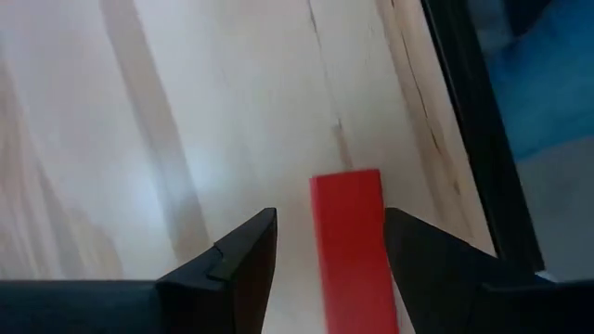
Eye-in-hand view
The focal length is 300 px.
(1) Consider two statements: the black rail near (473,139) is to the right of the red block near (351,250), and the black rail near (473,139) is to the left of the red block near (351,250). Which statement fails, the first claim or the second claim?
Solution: the second claim
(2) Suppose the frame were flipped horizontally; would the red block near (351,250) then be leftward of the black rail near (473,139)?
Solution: no
